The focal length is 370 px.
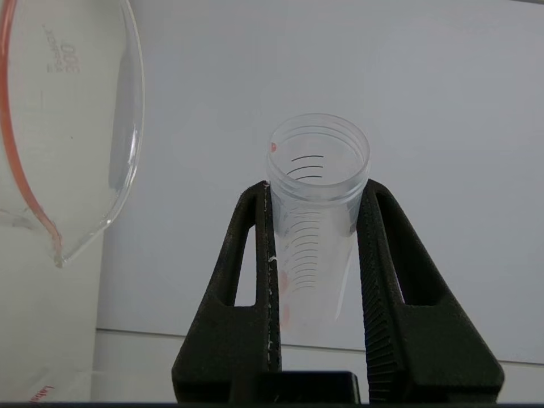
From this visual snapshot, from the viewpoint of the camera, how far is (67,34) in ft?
0.926

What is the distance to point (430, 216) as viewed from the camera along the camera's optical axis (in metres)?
0.397

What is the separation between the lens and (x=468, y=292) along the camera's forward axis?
40.1 centimetres

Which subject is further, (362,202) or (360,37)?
(360,37)

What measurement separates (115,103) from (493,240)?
17.04 inches

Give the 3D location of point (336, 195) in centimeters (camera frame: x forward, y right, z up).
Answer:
(13.8, 2.4, 0.3)

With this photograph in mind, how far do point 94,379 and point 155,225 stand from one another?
0.175m

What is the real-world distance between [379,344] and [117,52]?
0.377 m

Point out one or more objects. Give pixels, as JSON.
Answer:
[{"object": "clear test tube", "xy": [315, 187]}]

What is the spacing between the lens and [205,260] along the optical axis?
0.396 metres

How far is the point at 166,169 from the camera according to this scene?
39.3 centimetres

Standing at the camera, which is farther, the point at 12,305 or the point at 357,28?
the point at 357,28

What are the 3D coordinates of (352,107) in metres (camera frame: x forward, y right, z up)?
(0.393, 0.087, 0.103)

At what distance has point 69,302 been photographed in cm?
31.7

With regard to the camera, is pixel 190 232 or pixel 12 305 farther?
pixel 190 232

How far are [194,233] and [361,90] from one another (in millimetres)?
234

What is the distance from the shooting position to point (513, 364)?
0.407 meters

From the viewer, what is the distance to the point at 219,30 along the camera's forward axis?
0.390 meters
